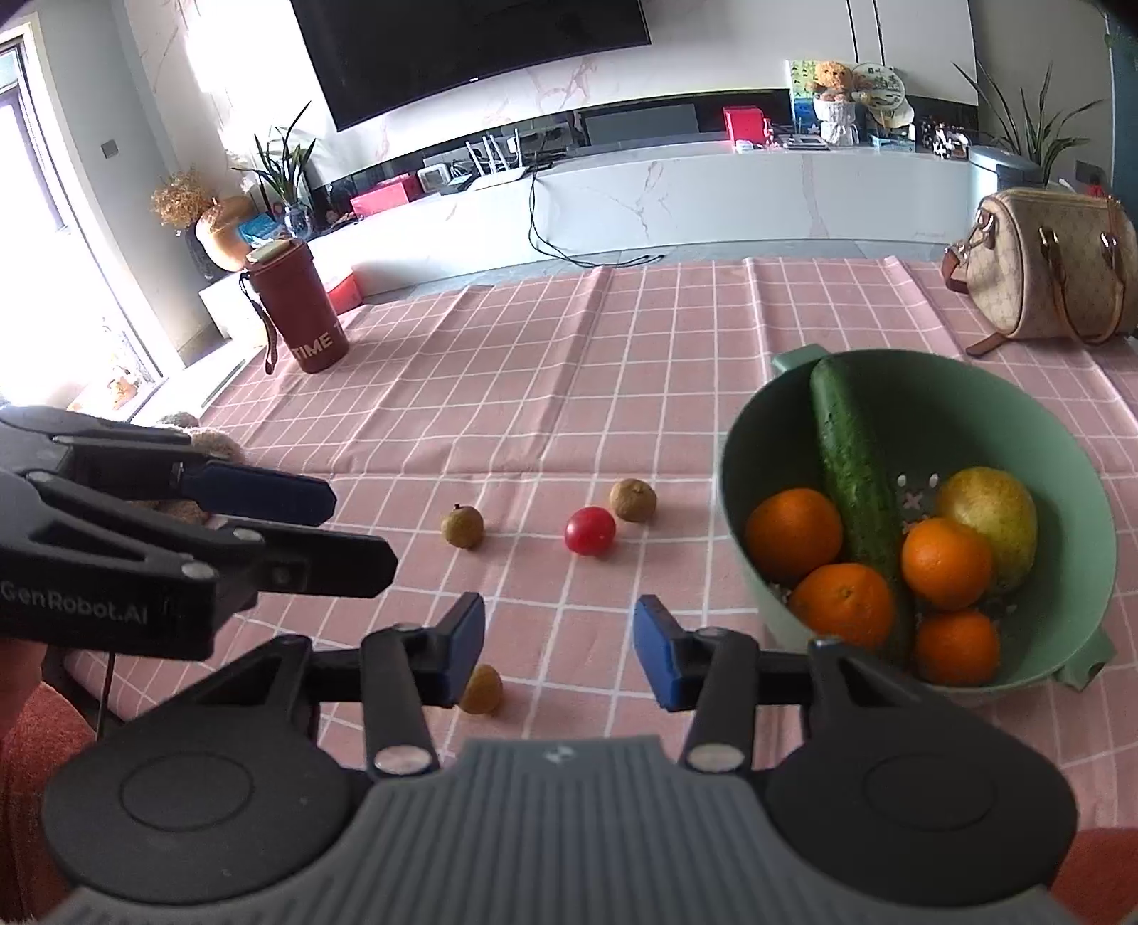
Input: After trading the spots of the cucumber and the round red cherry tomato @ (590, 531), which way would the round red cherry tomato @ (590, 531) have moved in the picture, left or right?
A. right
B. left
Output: A. right
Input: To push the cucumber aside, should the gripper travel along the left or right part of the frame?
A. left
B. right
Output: B. right
